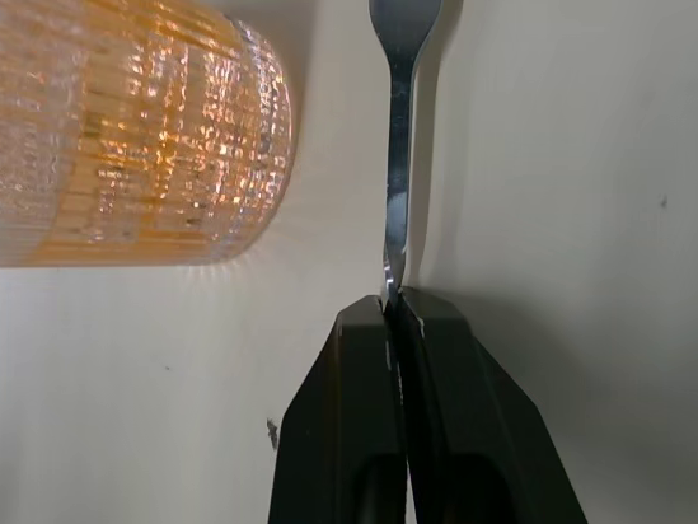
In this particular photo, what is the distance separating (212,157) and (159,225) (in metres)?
0.02

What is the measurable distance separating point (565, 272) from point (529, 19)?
45 millimetres

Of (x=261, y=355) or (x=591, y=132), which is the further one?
(x=261, y=355)

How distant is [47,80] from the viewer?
3.31 inches

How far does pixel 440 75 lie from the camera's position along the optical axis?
98mm

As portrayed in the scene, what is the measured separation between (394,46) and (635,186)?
5.2 cm

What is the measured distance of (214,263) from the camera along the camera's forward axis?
5.48 inches

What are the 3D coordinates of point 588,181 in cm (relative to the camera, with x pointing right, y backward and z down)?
(3.9, -8.3, -1.3)

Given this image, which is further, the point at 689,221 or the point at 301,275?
the point at 301,275

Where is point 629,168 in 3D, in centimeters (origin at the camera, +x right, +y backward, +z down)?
(4.5, -8.0, -1.5)

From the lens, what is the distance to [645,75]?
7.9 centimetres

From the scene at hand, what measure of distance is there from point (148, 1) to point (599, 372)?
0.11 m

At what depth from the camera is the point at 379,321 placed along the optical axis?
3.38 inches

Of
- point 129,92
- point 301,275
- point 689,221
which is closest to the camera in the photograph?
point 689,221

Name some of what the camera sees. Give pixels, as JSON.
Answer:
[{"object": "glass", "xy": [99, 134]}]

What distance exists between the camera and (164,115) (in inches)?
4.00

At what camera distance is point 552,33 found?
0.09m

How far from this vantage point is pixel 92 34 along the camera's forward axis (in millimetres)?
90
